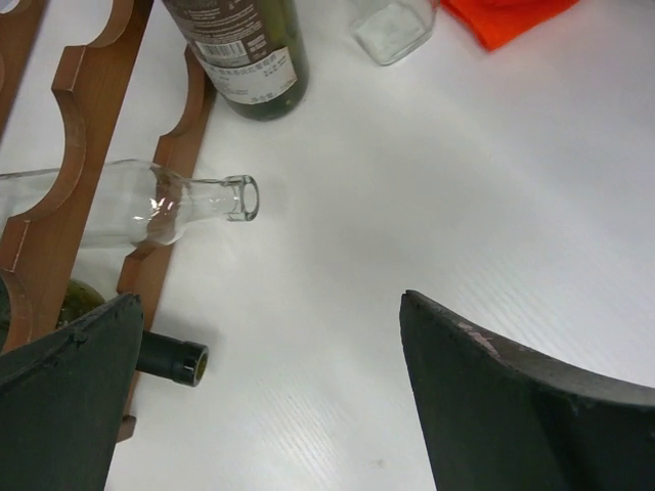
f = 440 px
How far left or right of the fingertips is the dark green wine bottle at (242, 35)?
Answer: 1.6 cm left
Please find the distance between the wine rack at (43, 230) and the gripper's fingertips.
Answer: around 14.0 cm
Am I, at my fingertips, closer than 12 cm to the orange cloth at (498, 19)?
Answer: no
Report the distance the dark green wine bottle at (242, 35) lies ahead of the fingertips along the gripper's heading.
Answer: around 18.0 cm
